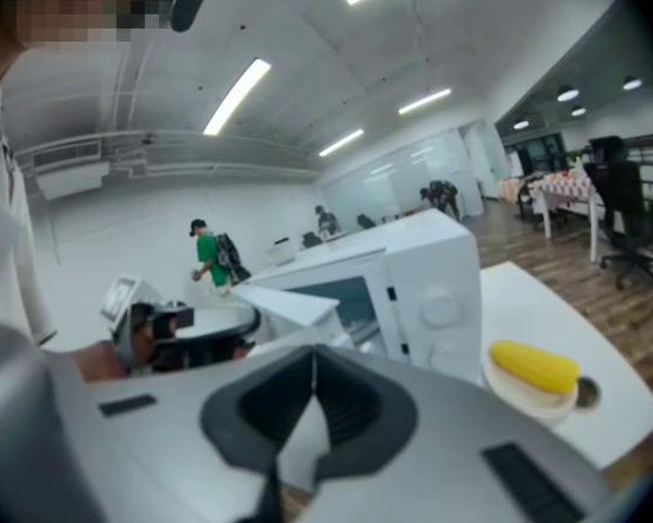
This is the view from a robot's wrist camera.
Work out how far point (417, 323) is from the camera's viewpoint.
20.8 cm

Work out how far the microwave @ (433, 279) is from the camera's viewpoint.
18.2 cm

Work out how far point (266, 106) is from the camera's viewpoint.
276.8 cm

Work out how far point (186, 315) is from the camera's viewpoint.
13.4 cm

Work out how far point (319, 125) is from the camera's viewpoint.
418.7 cm

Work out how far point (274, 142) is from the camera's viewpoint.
328.2 cm

